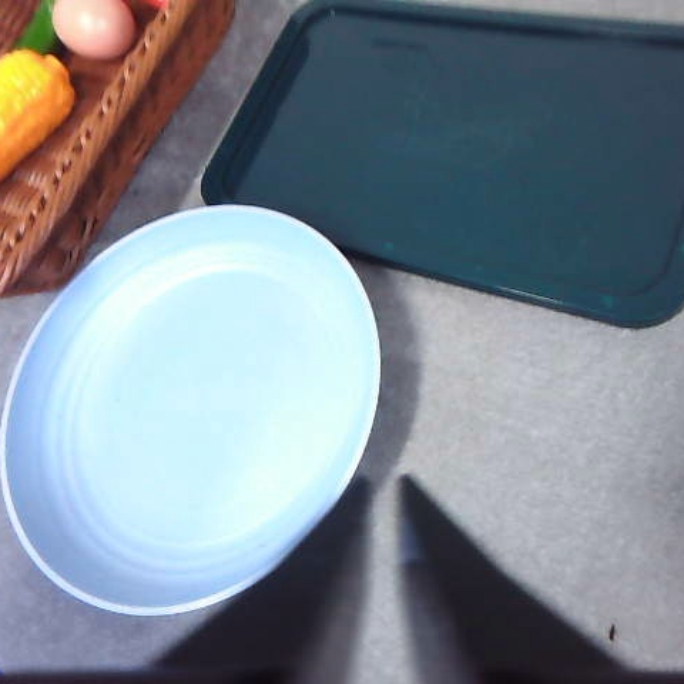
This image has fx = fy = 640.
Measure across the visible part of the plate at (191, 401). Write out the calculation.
Real span ≈ 19.3 cm
Edges: (40, 568), (335, 250)
Span in pixels = √((335 − 40)² + (568 − 250)²) = 434 px
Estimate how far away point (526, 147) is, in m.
0.33
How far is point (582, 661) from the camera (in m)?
0.07
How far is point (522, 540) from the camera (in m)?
0.26
